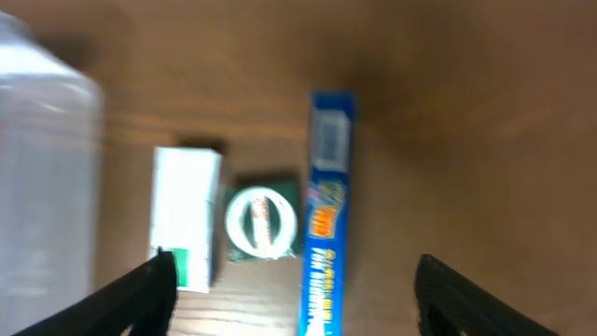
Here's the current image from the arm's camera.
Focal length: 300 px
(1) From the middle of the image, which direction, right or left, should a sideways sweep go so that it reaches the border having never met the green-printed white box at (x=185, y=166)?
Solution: Right.
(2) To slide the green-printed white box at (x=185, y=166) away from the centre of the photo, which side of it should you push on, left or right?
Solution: Right.
